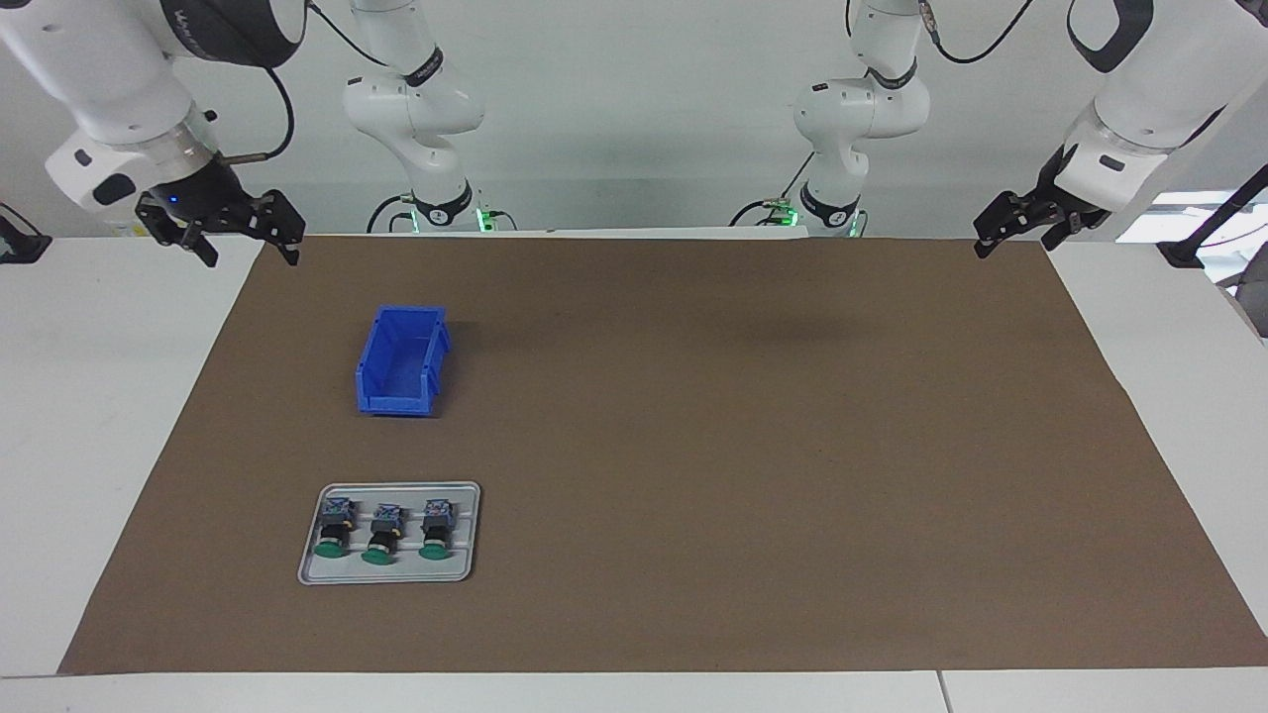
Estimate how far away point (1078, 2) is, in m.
0.58
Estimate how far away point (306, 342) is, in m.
1.08
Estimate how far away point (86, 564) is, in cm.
84.4
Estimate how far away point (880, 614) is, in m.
0.83
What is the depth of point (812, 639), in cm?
80.6
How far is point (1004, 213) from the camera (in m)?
0.68
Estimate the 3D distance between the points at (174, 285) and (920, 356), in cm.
137.9
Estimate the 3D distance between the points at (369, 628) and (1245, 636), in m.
1.18
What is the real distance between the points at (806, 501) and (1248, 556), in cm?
64.4
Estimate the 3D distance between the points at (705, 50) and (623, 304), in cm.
83.3
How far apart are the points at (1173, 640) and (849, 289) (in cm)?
69.1
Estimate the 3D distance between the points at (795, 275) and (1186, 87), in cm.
69.7
